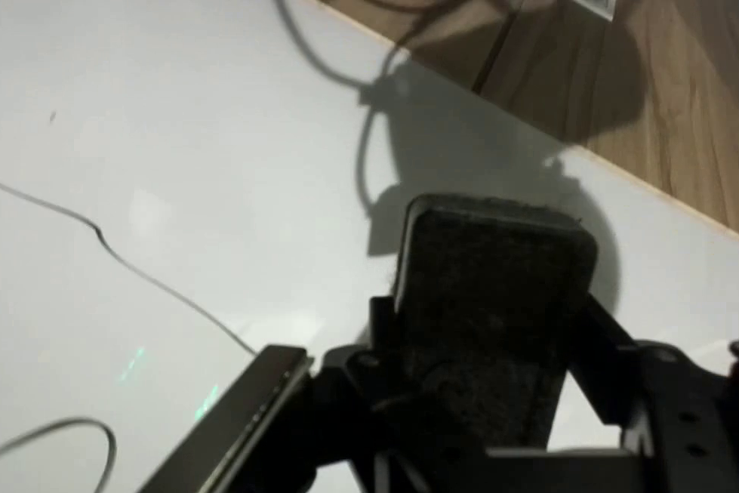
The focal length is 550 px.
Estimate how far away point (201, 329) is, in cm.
32.7
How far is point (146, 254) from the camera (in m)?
0.335
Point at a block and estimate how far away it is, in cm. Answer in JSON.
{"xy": [497, 272], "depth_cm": 14.6}
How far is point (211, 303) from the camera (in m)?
0.338
